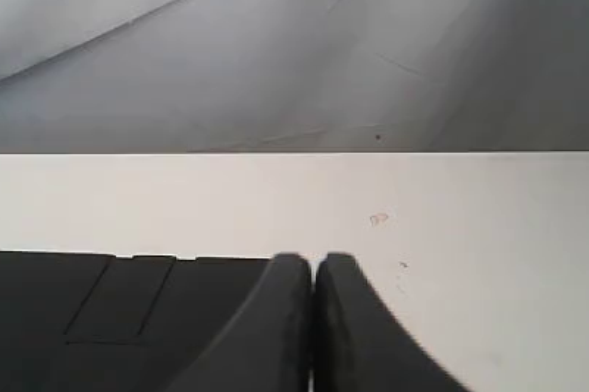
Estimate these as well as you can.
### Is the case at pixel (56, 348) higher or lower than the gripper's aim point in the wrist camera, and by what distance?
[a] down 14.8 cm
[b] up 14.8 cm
a

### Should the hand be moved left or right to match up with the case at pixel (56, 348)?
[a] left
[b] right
a

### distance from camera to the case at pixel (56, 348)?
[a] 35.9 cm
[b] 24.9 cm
a

